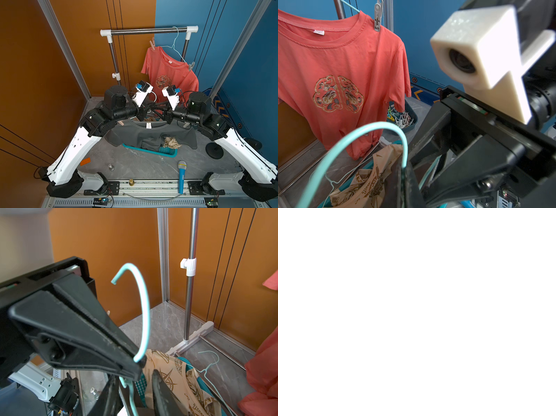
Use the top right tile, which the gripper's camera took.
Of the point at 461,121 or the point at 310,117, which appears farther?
the point at 310,117

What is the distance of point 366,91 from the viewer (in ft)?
1.169

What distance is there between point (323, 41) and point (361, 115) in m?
0.244

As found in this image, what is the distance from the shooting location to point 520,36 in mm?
54

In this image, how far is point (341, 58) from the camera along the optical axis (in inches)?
10.89

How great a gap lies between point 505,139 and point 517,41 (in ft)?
0.210

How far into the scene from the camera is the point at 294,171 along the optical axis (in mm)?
443

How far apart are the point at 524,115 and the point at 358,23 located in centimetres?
30.8

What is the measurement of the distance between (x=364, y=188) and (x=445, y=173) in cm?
40.3

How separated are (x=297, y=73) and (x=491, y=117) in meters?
0.421

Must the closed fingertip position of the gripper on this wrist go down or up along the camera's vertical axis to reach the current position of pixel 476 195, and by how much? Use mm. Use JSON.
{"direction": "down", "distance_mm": 26}

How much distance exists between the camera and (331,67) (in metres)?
0.287

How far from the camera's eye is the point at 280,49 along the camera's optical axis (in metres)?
0.234

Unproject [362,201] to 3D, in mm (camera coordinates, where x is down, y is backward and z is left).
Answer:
(276, -338, 164)

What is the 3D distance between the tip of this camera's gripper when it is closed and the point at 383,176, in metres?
0.402

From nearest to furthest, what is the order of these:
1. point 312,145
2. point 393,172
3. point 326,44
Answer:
point 393,172, point 326,44, point 312,145

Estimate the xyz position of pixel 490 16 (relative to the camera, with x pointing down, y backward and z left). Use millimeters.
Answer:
(-33, -50, -29)

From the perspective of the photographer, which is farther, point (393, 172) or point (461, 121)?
point (461, 121)

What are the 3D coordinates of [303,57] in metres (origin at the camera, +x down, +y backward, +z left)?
(-0.106, -0.251, 0.276)

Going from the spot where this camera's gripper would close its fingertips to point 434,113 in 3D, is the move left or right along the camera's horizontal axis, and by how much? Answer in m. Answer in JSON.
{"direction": "right", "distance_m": 0.028}

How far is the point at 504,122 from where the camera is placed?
101 millimetres

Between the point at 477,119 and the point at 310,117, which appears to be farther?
the point at 310,117

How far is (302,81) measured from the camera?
0.285 metres

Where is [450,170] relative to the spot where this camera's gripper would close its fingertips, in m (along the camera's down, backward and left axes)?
(-0.003, 0.005, -0.036)

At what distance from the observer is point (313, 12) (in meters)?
0.372

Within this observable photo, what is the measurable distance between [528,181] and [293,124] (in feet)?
2.292

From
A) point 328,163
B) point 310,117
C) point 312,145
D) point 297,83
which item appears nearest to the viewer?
point 328,163
